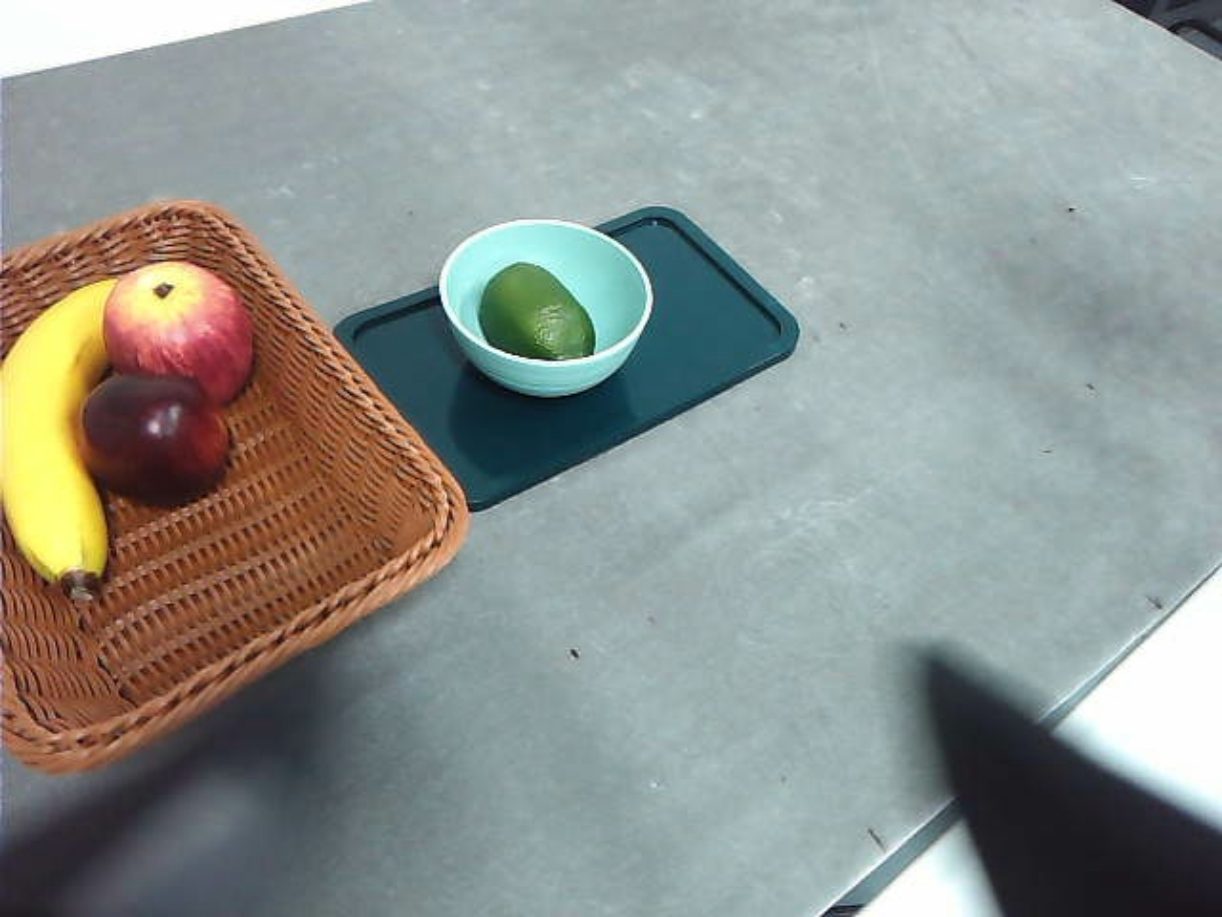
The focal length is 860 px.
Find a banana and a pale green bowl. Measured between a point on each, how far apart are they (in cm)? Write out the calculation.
Banana: pixel (48, 461), depth ≈ 40.4 cm
Pale green bowl: pixel (604, 281), depth ≈ 52.8 cm
Offset across the image ≈ 27.7 cm
Depth offset = 52.8 − 40.4 = 12.4 cm
Total distance = √(offset across the image² + depth offset²) = √(27.7² + 12.4²) = 30.3 cm
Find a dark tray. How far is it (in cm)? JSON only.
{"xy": [718, 327], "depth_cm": 57.0}
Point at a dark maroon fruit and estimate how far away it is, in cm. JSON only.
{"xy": [155, 436], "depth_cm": 40.0}
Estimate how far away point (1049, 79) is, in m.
0.815
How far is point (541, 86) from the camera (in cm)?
72.5
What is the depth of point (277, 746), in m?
0.098
